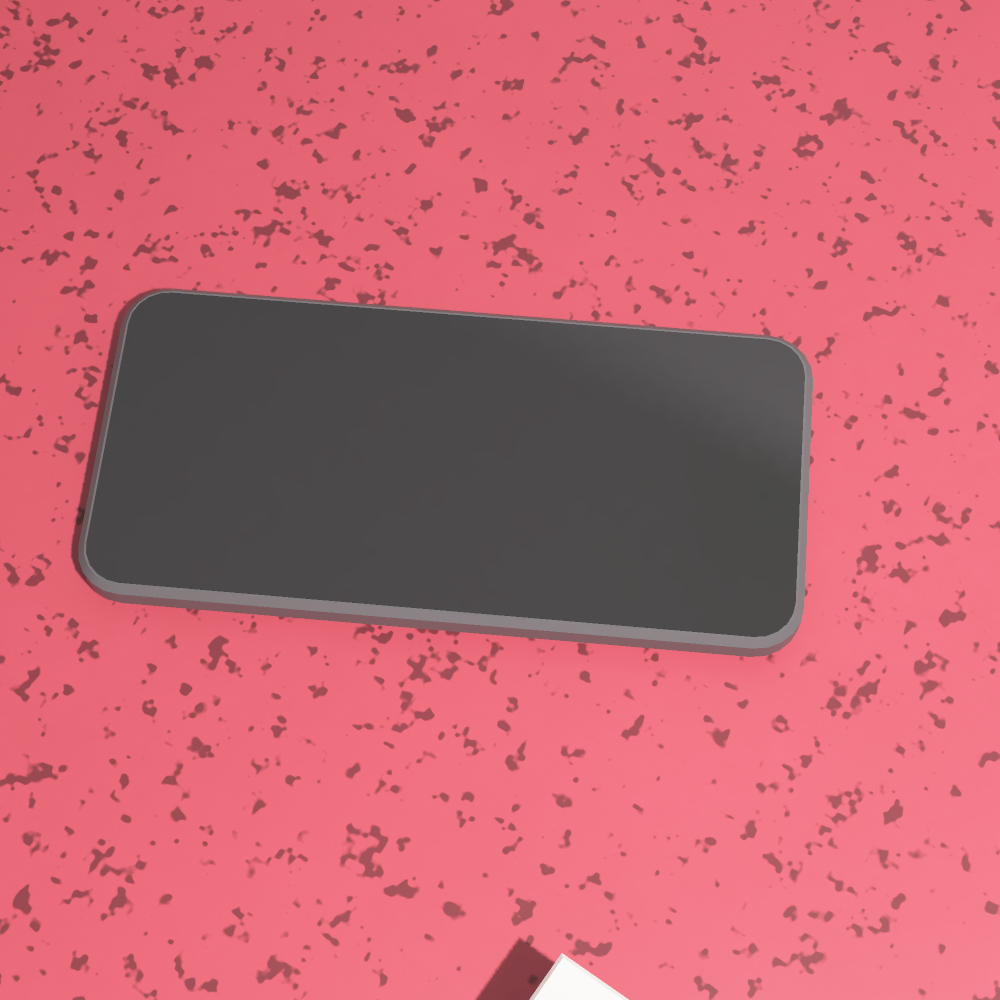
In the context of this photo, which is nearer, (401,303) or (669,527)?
(669,527)

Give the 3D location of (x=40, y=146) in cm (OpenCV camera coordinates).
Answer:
(-10.9, -8.4, 50.3)

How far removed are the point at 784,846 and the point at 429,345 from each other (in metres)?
0.13

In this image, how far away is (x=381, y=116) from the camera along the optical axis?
0.51 meters

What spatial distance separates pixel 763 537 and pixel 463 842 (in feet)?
0.30

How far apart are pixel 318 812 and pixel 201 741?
0.03 m

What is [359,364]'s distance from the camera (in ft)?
1.54

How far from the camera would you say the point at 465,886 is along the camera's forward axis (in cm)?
42.8

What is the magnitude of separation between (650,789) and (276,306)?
136mm

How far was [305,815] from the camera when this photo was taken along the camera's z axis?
434 millimetres

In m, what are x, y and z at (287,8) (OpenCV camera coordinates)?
(-0.052, -0.120, 0.519)

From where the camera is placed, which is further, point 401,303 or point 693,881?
point 401,303

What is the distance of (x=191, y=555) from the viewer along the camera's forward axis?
0.45 metres

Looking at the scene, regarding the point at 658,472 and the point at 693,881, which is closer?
the point at 693,881

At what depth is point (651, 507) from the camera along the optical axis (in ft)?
1.49

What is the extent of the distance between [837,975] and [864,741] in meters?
0.05

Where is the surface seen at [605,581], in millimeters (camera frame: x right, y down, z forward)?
(22, 17, 446)

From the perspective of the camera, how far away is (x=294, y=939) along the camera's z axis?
42.3cm

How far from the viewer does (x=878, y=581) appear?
454 millimetres

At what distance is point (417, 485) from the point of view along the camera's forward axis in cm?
45.6

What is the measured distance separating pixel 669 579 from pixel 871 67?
146 millimetres
